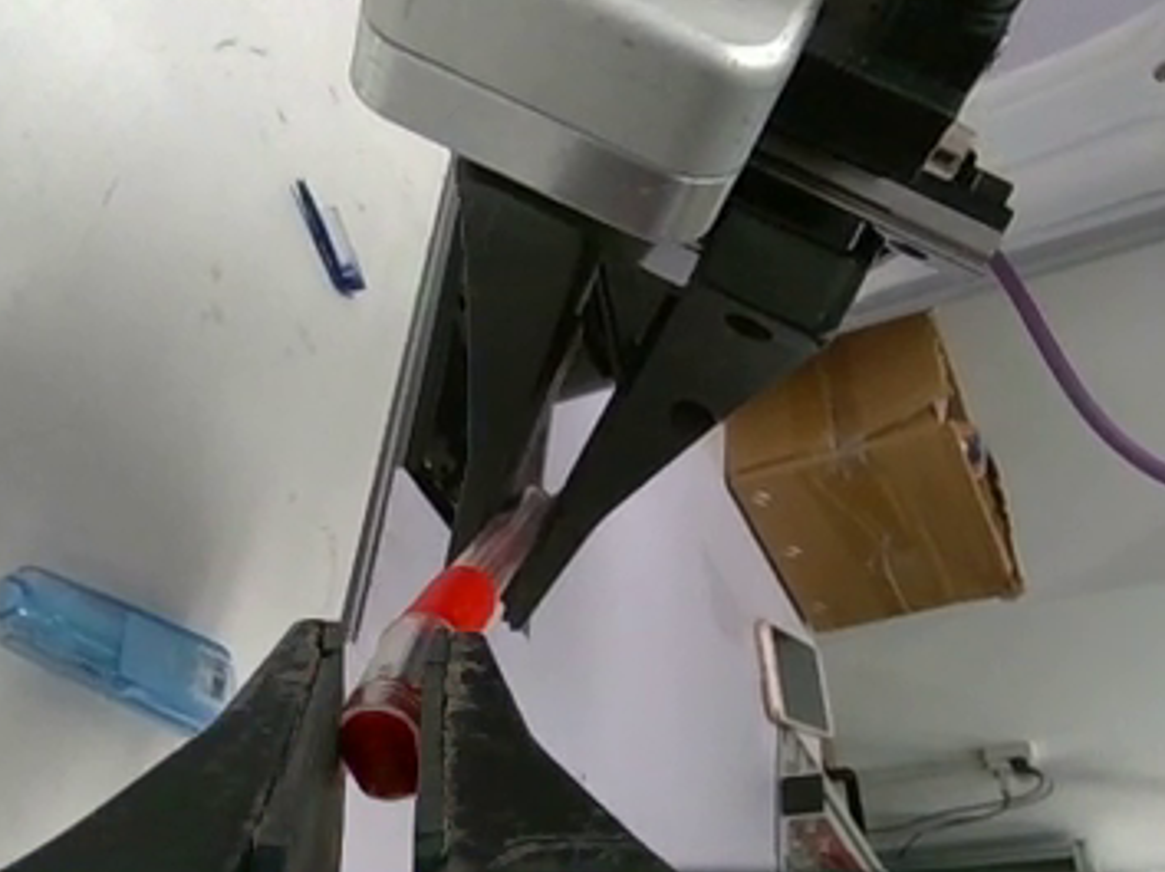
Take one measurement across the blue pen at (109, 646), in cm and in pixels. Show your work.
Physical size ≈ 2.4 cm
Edge pixels: (92, 686), (128, 604)
Size in pixels = √((128 − 92)² + (686 − 604)²) = 90 px
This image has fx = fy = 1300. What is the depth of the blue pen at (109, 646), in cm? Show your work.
Depth = focal length × physical size / size in pixels = 1300 × 2.4 / 90 = 34.7 cm
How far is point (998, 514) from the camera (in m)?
1.049
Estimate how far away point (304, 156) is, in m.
0.522
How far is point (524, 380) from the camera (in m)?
0.221
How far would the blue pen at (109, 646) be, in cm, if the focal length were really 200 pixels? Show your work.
Depth = focal length × physical size / size in pixels = 200 × 2.4 / 90 = 5.3 cm
